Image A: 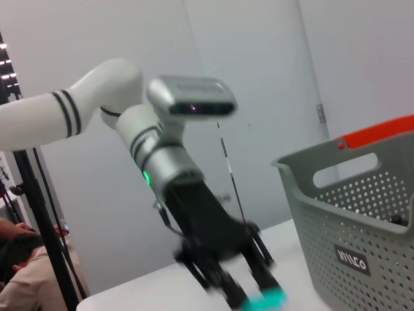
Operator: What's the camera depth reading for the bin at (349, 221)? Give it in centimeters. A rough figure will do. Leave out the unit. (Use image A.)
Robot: 38
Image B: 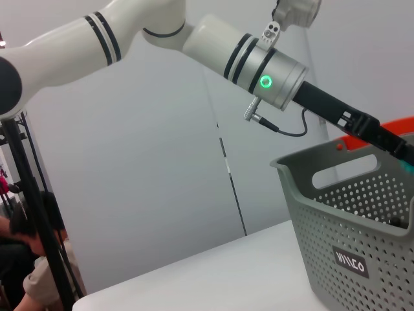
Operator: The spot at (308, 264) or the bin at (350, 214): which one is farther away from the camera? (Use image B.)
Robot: spot at (308, 264)
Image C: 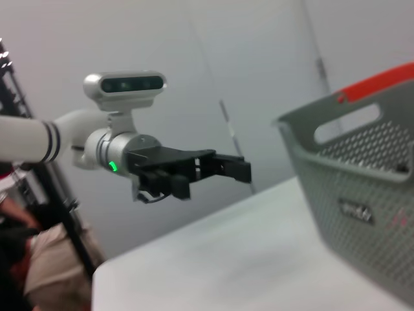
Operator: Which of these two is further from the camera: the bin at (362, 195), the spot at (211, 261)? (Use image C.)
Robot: spot at (211, 261)
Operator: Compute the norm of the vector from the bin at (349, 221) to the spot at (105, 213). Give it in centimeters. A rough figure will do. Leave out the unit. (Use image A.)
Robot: 69
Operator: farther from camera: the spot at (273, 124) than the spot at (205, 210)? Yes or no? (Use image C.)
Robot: no
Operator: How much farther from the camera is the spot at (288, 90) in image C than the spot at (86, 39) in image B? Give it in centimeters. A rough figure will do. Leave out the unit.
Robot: 51
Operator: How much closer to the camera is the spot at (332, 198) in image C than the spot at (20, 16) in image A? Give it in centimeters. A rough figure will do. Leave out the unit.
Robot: 42
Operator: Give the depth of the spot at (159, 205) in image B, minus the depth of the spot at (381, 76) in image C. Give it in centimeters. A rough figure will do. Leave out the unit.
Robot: 36
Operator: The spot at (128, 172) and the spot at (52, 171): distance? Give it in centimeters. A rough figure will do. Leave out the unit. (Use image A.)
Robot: 18
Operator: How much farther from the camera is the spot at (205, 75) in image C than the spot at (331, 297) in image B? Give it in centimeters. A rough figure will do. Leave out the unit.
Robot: 43
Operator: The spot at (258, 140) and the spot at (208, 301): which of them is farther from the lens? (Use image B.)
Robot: spot at (258, 140)
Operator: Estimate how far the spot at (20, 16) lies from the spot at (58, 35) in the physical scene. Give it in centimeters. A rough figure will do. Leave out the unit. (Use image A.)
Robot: 9
